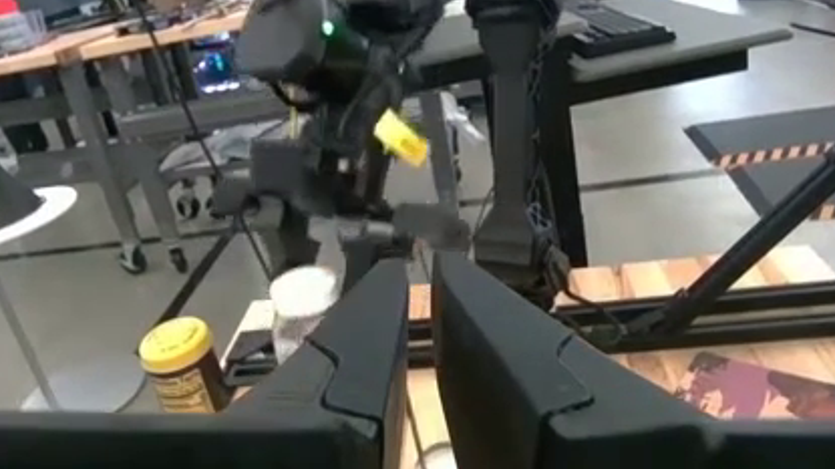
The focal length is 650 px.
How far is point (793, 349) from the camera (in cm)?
67.6
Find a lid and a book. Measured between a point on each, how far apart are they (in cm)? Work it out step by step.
Lid: at (172, 347), depth ≈ 45.2 cm
Book: at (739, 391), depth ≈ 63.0 cm
Difference across the image ≈ 50.7 cm
Depth difference = 63.0 - 45.2 = 17.8 cm
Total distance = sqrt(difference across the image^2 + depth difference^2) = sqrt(50.7^2 + 17.8^2) = 53.7 cm
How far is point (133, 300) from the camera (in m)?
2.586
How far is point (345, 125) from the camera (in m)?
0.436
